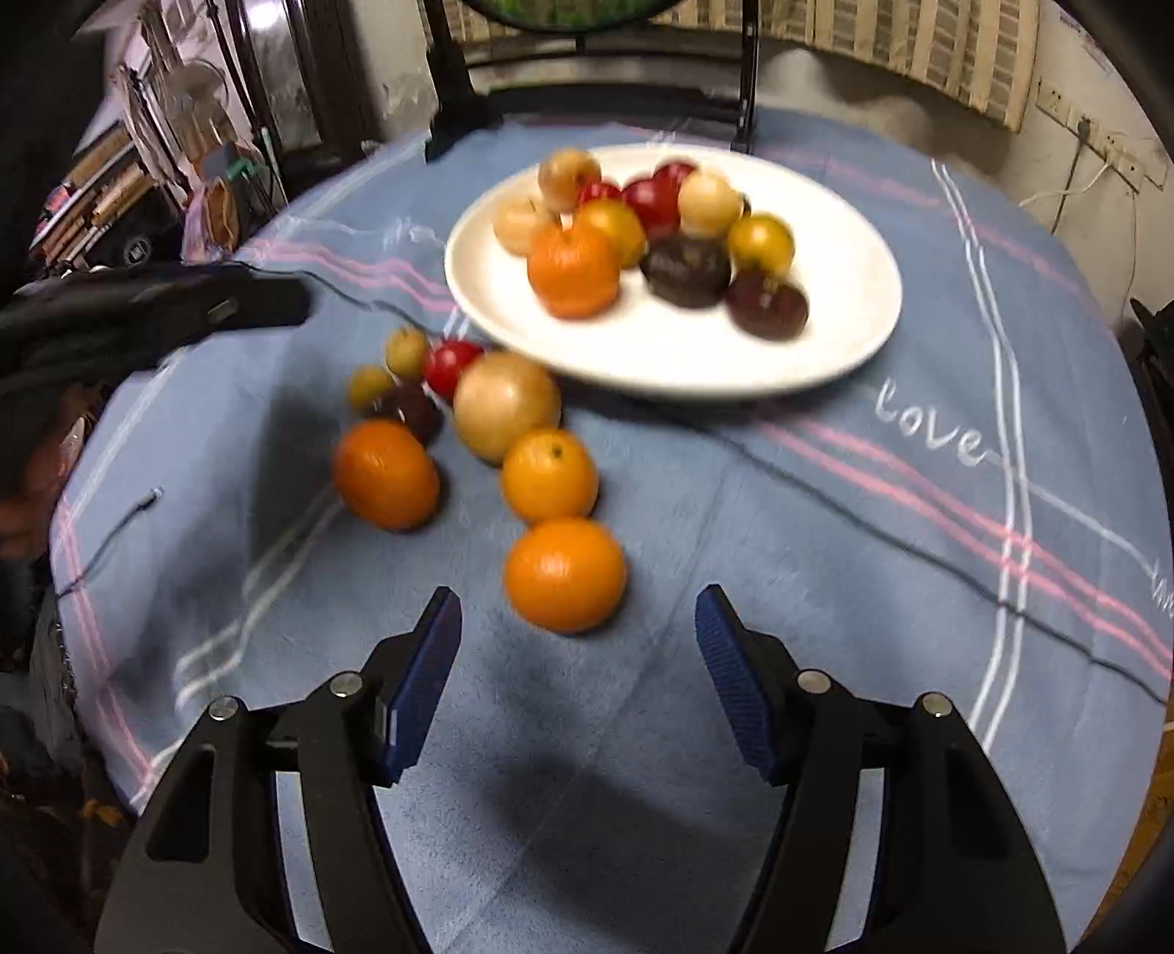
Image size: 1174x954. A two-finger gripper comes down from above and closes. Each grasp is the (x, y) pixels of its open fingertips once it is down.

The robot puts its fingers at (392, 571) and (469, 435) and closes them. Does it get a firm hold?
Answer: No

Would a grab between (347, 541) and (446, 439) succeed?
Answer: Yes

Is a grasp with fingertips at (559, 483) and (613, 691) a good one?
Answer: Yes

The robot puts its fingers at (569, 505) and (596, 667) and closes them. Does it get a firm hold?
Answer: Yes

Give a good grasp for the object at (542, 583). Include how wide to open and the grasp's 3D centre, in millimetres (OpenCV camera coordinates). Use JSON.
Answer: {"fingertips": [[489, 625], [646, 542]], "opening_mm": 62, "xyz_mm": [-4, 36, 152]}

